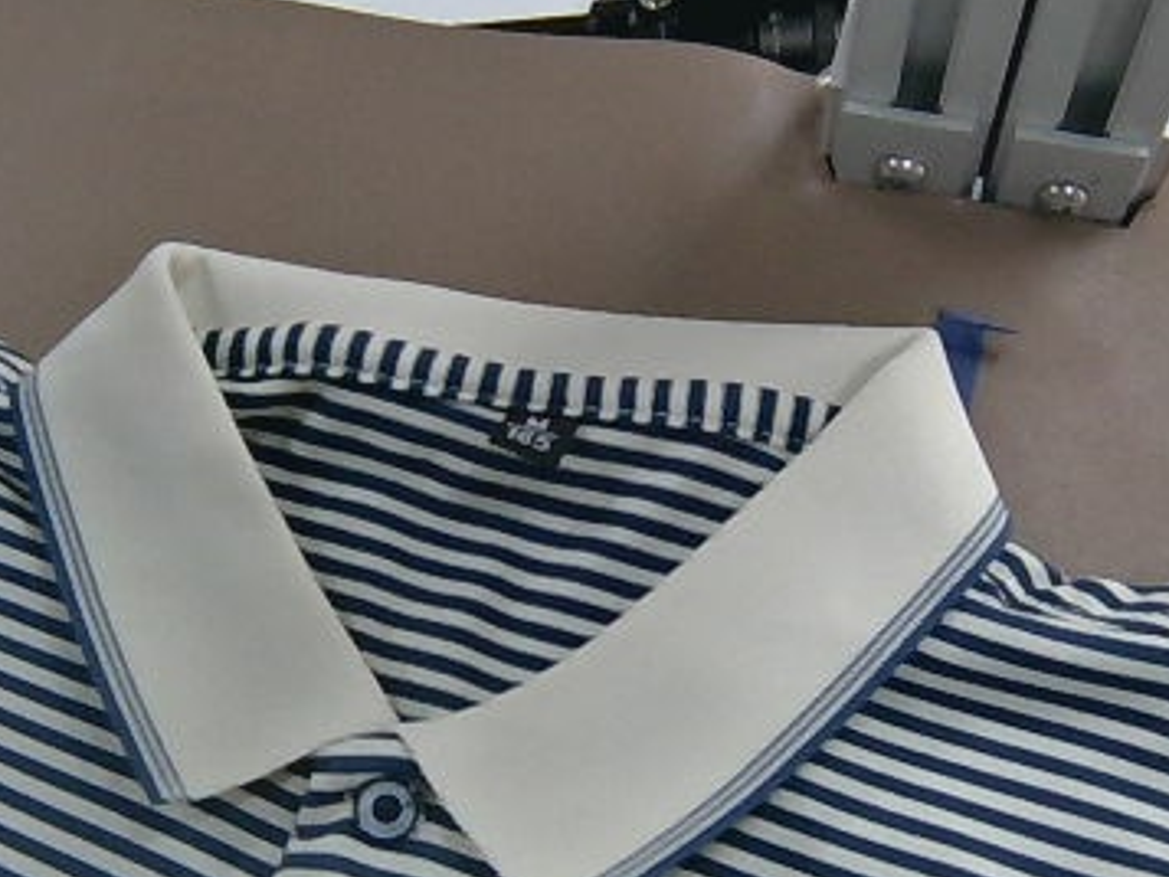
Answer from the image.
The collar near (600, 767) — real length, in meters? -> 0.160 meters.
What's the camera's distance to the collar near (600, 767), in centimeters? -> 26.4 centimeters.
